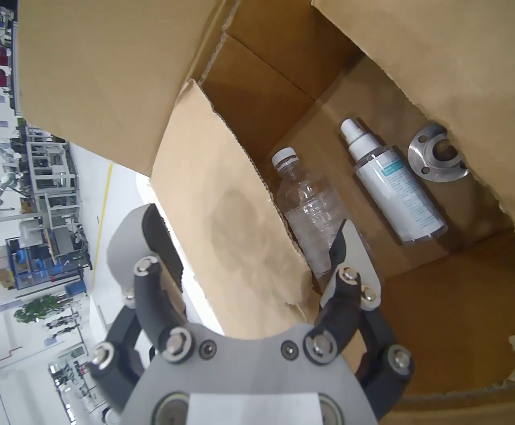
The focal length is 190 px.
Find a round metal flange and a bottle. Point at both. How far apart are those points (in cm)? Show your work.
Round metal flange: at (431, 164), depth ≈ 17.4 cm
Bottle: at (406, 207), depth ≈ 16.8 cm
Gap across the image ≈ 5.3 cm
Depth gap = 17.4 - 16.8 = 0.6 cm
Distance = sqrt(gap across the image^2 + depth gap^2) = sqrt(5.3^2 + 0.6^2) = 5.3 cm
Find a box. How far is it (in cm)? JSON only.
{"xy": [190, 93], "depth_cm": 14.9}
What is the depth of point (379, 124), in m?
0.197
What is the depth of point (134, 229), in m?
0.091
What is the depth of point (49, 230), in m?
4.125
